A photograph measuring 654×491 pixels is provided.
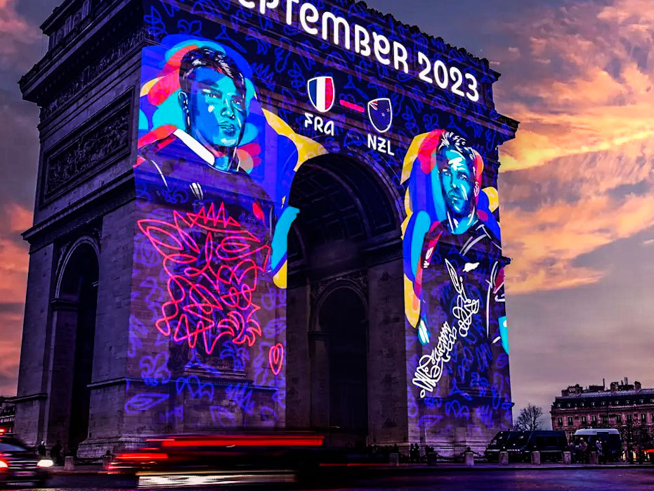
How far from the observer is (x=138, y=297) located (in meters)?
28.1

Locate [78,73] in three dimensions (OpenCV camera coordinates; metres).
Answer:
(-10.87, -7.52, 35.19)

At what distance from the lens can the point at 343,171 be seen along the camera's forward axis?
3737cm

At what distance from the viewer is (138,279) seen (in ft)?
92.8

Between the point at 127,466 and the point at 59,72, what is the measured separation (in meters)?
23.0

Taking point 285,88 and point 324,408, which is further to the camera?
point 324,408

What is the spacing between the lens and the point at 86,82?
113ft

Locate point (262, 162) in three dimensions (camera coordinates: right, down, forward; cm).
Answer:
(-259, -335, 3220)

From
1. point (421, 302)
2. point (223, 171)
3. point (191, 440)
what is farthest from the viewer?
point (421, 302)

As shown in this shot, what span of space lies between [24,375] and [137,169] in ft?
37.8

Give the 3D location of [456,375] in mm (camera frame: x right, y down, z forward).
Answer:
(5959, 5930, 36494)

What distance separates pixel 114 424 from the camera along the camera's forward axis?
1076 inches

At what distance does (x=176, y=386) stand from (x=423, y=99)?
754 inches

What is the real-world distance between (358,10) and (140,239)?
16.3 meters

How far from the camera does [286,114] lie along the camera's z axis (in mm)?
33706

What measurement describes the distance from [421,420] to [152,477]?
61.6 ft

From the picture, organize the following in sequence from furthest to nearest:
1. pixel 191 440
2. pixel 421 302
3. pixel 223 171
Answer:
pixel 421 302
pixel 223 171
pixel 191 440

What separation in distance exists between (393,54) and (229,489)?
25.6 metres

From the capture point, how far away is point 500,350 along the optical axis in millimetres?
38720

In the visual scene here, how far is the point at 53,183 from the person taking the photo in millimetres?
35940

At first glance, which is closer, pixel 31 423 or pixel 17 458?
pixel 17 458

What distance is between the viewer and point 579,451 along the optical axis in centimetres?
4530
